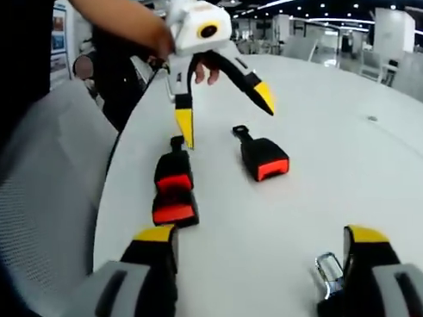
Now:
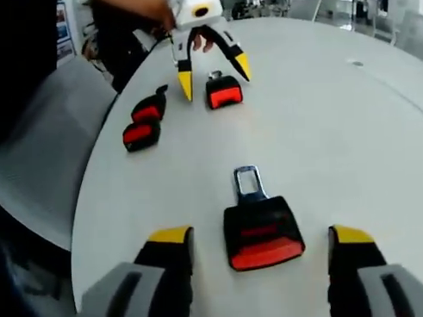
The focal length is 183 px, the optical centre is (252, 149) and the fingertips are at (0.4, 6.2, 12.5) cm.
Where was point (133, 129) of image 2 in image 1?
[165, 206]
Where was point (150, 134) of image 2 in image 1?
[189, 216]
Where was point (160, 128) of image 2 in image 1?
[195, 202]
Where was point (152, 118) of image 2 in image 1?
[185, 189]
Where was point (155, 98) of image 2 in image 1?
[178, 159]
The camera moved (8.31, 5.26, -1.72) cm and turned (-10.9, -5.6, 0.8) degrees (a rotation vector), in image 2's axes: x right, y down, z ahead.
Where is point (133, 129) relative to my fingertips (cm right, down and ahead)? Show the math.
Same point in image 1: (165, 206)
Lens distortion: too large to triangulate
Depth by eye ≈ 20.0 cm
Right of the camera ≈ -15.5 cm
Down from the camera ≈ -2.5 cm
Offset = (right, down, depth) - fingertips = (-15.5, -2.5, 20.0) - (0.4, 6.2, 12.5) = (-15.9, -8.7, 7.5) cm
Between the fingers? no
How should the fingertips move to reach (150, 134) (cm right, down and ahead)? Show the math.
Same point in image 1: (189, 216)
Lens distortion: too large to triangulate
Depth by eye ≈ 20.5 cm
Right of the camera ≈ -12.9 cm
Down from the camera ≈ -1.8 cm
Offset = (right, down, depth) - fingertips = (-12.9, -1.8, 20.5) - (0.4, 6.2, 12.5) = (-13.3, -8.0, 8.0) cm
Between the fingers? no
